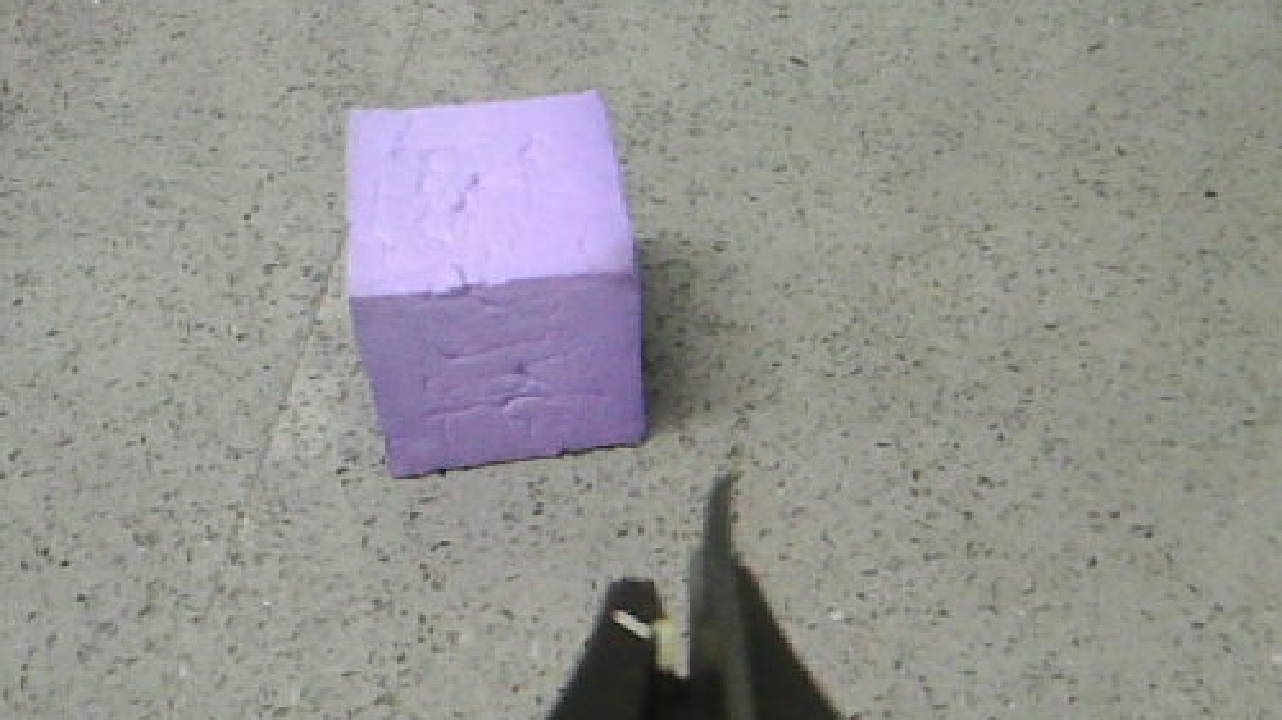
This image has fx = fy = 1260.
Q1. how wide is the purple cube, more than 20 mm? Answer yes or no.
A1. yes

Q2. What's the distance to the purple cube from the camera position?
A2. 252 mm

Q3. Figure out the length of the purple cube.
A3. 80 mm

